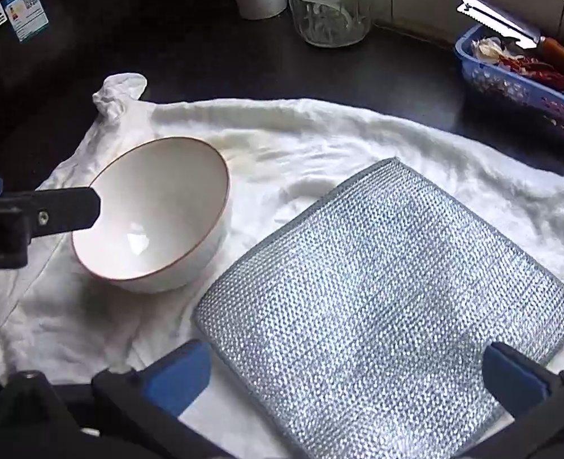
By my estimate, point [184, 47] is 50.5 centimetres from the camera.
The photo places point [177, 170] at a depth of 28.7 centimetres.
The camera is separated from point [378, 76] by 39.3 centimetres.
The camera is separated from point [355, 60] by 41.7 centimetres.
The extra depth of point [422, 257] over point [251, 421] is 3.7 centimetres.
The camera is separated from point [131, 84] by 44.4 centimetres.
